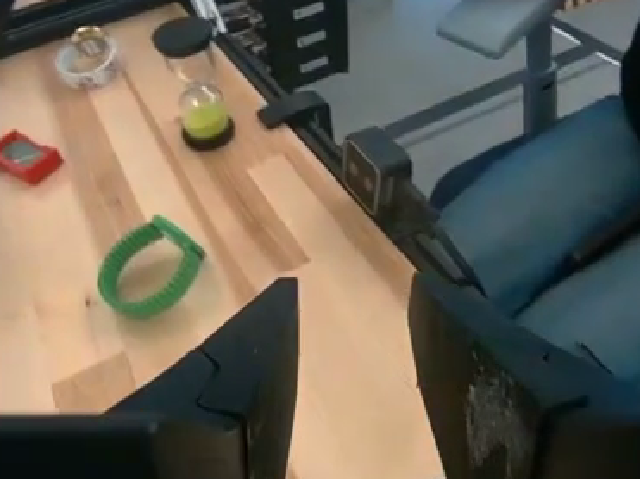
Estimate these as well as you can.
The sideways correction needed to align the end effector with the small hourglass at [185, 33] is 104 millimetres left.
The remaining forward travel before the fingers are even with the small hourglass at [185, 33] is 341 millimetres.
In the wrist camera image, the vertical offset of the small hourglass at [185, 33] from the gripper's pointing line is 30 millimetres up.
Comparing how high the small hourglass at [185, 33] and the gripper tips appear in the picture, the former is higher.
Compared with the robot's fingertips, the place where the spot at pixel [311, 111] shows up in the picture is higher.
